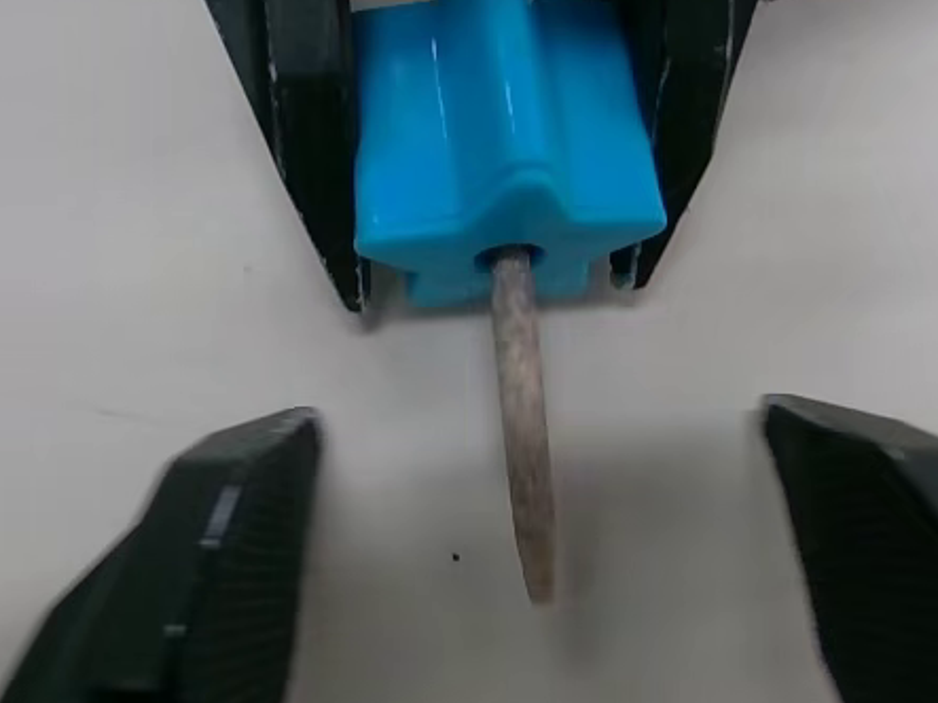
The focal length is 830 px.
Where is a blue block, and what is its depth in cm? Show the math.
Location: (502, 136)
Edge pixels: (360, 129), (637, 108)
Span in pixels = sqrt((637 - 360)^2 + (129 - 108)^2) = 278 px
Actual span: about 3.0 cm
Depth = focal length * actual span / span in pixels = 830 * 3.0 / 278 = 9.0 cm
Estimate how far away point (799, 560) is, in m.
0.096
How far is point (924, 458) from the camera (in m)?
0.074
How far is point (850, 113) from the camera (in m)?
0.114
